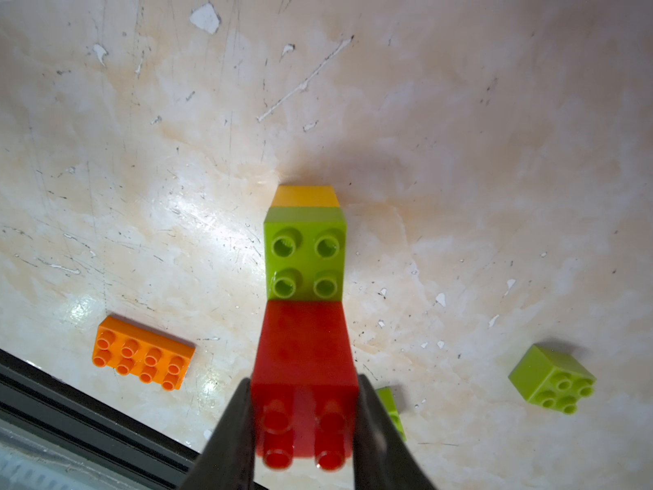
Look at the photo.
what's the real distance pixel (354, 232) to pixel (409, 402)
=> approximately 14.3 centimetres
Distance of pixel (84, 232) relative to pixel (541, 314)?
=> approximately 30.0 centimetres
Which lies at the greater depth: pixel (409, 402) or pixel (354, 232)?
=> pixel (409, 402)
